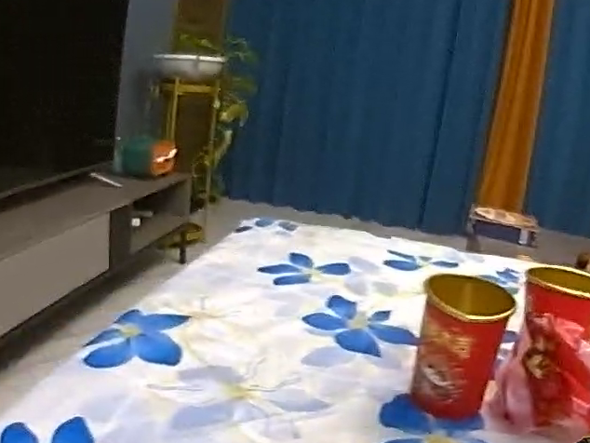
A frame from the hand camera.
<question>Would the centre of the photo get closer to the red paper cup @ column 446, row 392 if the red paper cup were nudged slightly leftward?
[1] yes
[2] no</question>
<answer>1</answer>
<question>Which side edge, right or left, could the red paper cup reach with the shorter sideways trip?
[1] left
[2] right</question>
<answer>2</answer>
